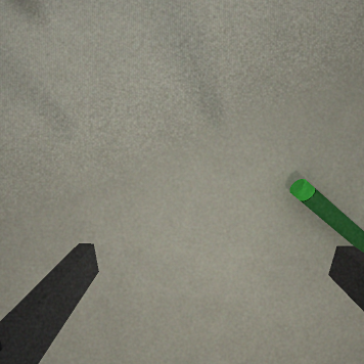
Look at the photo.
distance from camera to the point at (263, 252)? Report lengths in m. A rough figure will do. 0.22 m
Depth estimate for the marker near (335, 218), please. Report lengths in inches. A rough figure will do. 8 in
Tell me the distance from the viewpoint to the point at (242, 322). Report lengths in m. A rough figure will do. 0.23 m
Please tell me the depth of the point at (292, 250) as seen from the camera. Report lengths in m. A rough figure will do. 0.22 m
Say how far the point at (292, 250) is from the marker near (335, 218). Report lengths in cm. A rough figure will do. 5 cm
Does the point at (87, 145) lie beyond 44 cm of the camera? no
